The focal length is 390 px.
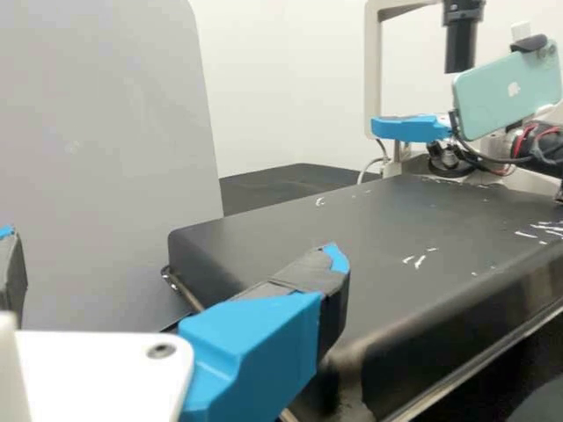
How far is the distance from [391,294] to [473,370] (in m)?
0.05

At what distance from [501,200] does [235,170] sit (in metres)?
0.95

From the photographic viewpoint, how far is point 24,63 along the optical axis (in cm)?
30.4

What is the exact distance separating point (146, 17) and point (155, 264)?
22.7 centimetres

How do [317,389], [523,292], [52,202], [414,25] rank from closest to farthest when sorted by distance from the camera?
[317,389] < [523,292] < [52,202] < [414,25]

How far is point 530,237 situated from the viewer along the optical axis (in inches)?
10.99

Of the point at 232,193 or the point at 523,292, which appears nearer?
the point at 523,292

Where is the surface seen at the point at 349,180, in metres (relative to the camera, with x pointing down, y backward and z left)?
(-0.084, -1.035, -0.185)

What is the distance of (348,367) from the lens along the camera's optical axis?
17.1 cm

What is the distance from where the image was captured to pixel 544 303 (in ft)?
0.82

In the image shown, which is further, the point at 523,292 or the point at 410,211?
the point at 410,211

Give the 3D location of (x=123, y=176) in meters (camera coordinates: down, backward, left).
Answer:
(-0.033, -0.360, 0.142)

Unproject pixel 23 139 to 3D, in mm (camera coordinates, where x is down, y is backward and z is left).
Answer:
(-57, -311, 199)

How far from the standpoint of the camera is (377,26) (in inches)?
23.59

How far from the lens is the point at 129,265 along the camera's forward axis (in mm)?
374

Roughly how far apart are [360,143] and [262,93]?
35.5cm

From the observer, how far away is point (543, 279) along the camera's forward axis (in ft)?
0.82

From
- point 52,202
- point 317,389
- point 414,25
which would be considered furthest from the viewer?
point 414,25

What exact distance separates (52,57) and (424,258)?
1.045 ft

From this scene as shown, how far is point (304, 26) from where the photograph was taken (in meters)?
1.21

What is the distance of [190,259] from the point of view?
322mm

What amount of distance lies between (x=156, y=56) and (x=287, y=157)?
1.00m

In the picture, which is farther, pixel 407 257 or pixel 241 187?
pixel 241 187
